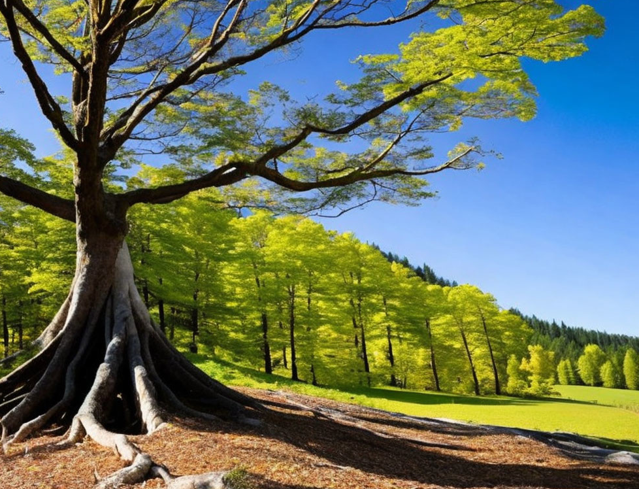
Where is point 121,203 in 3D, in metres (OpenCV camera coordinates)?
(-3.70, -0.76, 8.39)

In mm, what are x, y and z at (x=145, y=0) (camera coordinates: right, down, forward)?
(-2750, -3853, 7016)

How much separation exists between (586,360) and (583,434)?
2497 inches

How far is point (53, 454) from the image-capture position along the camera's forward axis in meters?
4.93

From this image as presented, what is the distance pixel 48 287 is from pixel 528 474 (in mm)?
17563

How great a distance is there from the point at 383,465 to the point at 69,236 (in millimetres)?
17884

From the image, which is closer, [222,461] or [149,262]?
[222,461]

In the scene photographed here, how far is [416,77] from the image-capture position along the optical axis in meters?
7.99

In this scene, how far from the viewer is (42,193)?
802 cm

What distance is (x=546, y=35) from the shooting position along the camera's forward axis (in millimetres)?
6968

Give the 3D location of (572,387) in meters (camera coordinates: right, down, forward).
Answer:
(32.73, 18.53, 59.09)

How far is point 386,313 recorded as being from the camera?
29449mm

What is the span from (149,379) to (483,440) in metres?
6.86

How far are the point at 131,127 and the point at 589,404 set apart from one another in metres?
29.6

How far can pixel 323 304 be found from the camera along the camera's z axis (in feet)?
87.6

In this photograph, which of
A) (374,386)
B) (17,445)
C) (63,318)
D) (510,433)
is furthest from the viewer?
(374,386)

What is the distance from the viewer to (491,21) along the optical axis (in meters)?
6.94

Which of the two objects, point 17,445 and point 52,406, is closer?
point 17,445

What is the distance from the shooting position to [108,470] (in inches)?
165

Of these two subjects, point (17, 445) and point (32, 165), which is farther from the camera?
point (32, 165)

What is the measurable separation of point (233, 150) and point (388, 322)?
21.7m

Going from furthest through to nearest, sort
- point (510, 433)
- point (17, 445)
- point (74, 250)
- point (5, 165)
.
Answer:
point (74, 250)
point (5, 165)
point (510, 433)
point (17, 445)

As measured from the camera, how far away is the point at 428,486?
459 cm
